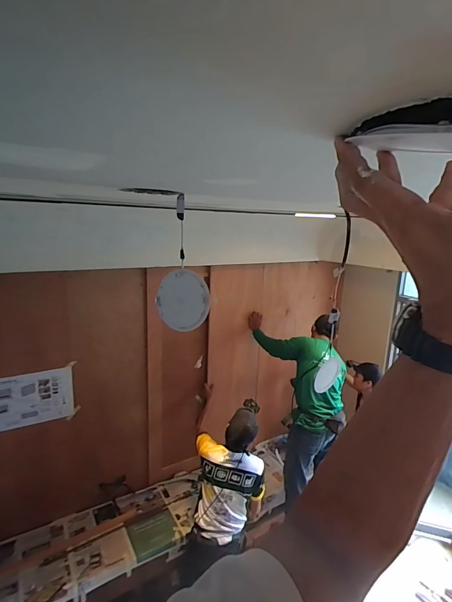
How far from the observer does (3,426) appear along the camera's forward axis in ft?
6.033

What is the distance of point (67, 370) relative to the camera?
1.870 m

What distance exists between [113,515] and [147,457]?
36.9 centimetres

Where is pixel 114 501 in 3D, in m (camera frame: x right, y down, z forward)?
(-0.704, 1.267, 2.202)

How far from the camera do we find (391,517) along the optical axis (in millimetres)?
266

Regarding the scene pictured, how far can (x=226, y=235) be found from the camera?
85.43 inches

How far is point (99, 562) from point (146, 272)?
1571mm

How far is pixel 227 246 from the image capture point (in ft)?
7.256

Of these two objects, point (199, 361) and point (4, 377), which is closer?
point (4, 377)

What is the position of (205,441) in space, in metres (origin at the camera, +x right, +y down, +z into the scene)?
(-0.117, 0.816, 2.026)

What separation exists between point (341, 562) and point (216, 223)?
6.236ft

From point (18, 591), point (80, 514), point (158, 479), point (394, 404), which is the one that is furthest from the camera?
point (158, 479)

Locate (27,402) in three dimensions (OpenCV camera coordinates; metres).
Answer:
(-1.041, 0.533, 1.829)

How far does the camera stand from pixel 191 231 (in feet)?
6.287

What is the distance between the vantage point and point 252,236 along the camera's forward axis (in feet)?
7.679

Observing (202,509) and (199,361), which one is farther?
(199,361)

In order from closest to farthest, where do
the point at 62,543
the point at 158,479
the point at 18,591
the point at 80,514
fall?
the point at 18,591 < the point at 62,543 < the point at 80,514 < the point at 158,479

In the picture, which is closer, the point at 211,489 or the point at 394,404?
the point at 394,404

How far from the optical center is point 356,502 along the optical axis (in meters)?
0.270

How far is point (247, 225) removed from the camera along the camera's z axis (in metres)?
2.263

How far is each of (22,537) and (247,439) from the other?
1.407m

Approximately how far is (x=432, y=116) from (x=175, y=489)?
8.521 ft

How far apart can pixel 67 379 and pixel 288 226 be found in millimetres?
1733
